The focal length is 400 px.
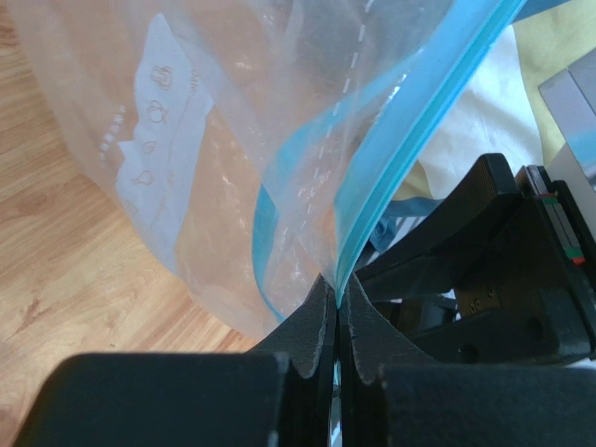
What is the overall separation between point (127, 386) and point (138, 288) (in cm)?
33.4

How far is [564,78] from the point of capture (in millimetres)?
110

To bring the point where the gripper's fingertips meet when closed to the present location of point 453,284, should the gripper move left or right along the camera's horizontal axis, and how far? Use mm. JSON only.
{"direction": "right", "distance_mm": 67}

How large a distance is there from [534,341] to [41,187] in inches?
12.33

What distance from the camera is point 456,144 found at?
0.456 m

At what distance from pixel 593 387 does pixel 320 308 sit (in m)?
0.075

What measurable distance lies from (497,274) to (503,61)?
312 mm

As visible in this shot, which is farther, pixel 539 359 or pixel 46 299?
pixel 46 299

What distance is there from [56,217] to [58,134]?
5.9cm

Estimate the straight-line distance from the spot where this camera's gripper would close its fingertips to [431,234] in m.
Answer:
0.059

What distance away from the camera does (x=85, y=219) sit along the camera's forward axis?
0.315 m

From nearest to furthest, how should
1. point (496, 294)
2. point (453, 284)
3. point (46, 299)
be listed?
point (496, 294) → point (453, 284) → point (46, 299)

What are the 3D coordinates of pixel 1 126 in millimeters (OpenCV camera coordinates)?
(-191, -63, 280)

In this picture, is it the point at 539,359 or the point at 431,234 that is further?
the point at 431,234

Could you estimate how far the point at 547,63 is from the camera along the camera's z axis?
1.254 feet

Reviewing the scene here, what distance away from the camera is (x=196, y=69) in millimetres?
204

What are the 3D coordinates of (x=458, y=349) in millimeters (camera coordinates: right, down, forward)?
(67, 53, 161)

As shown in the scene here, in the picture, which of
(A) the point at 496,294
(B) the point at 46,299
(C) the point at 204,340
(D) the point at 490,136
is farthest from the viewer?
(D) the point at 490,136

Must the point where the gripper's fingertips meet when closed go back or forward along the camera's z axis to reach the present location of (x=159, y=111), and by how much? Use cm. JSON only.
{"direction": "forward", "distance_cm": 7.1}

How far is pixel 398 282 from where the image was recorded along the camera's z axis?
201mm

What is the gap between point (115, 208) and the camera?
0.331m

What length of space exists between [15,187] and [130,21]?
0.487ft

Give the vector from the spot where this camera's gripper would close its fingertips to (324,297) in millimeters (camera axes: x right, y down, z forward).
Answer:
(-8, 0, -37)

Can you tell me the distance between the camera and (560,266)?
5.29 inches

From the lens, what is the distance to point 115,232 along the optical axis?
331 mm

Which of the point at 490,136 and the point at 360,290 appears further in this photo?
the point at 490,136

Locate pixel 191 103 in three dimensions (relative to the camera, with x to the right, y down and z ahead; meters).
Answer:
(-0.054, -0.061, 0.214)
